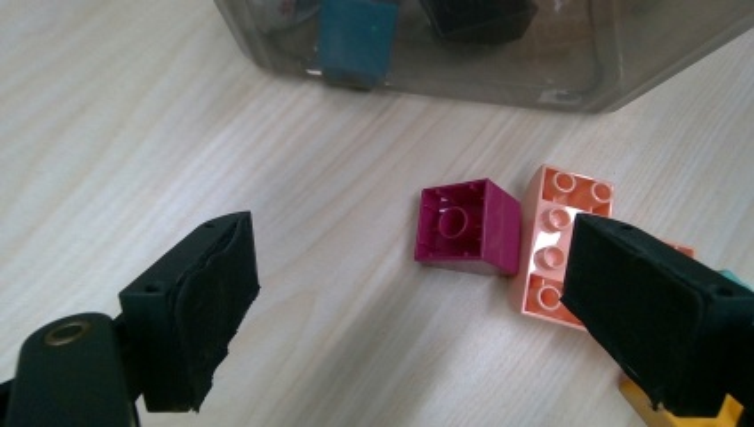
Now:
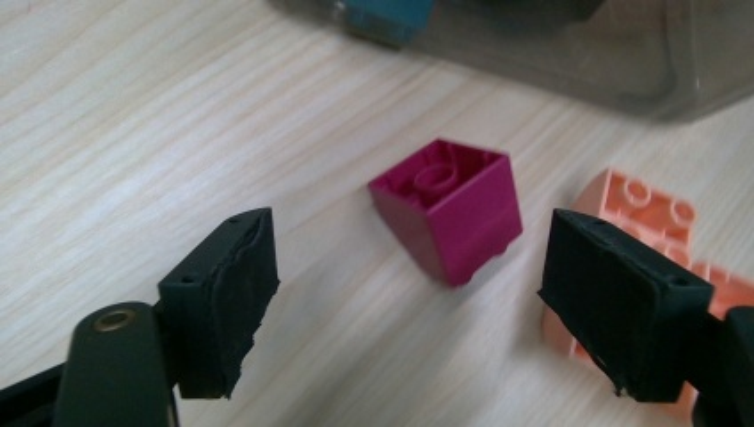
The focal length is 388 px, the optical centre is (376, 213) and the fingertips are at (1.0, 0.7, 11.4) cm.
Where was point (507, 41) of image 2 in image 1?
[457, 66]
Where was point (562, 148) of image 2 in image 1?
[512, 148]
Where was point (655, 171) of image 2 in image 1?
[590, 154]
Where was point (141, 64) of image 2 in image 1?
[173, 137]
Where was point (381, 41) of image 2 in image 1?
[353, 86]
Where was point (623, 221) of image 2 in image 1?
[556, 206]
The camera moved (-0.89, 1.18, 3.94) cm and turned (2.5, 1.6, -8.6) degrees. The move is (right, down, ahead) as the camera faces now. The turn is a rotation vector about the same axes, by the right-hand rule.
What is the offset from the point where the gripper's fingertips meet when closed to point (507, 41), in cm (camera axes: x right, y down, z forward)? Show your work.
Same point in image 1: (457, 66)
Lens distortion: small
With the camera's turn undone = (457, 66) rotated by (-2.5, -1.6, 8.6) degrees = (464, 98)
Disparity in y = 98 - 41 = 57 px
Pixels from centre = 98 - 213 = -115 px
Depth = (focal length · move down - pixels from centre · move ahead) / disparity = (388 · 1.18 - (-115) · 3.94) / 57 = (457.84 - (-453.1)) / 57 = 910.94 / 57 = 16.0 cm
Right of the camera = (x - centre x) · depth / focal length = (507 - 376) · 16.0 / 388 = 5.4 cm
Down from the camera = (y - centre y) · depth / focal length = (41 - 213) · 16.0 / 388 = -7.1 cm
From the fingertips = (right, down, depth) - fingertips = (5.4, -7.1, 16.0) - (1.0, 0.7, 11.4) = (4.4, -7.8, 4.6) cm
Is that point where the fingertips would close? no
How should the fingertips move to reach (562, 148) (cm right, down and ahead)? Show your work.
Same point in image 1: (512, 148)
Lens distortion: small
With the camera's turn undone = (512, 148) rotated by (-2.5, -1.6, 8.6) degrees = (506, 186)
Disparity in x = 506 - 562 = -56 px
Pixels from centre = 506 - 376 = 130 px
Depth = (focal length · move right - pixels from centre · move ahead) / disparity = (388 · (-0.89) - 130 · 3.94) / (-56) = (-345.32 - 512.2) / (-56) = -857.52 / (-56) = 15.3 cm
Right of the camera = (x - centre x) · depth / focal length = (562 - 376) · 15.3 / 388 = 7.3 cm
Down from the camera = (y - centre y) · depth / focal length = (148 - 213) · 15.3 / 388 = -2.6 cm
From the fingertips = (right, down, depth) - fingertips = (7.3, -2.6, 15.3) - (1.0, 0.7, 11.4) = (6.3, -3.3, 3.9) cm
Is that point where the fingertips would close? no
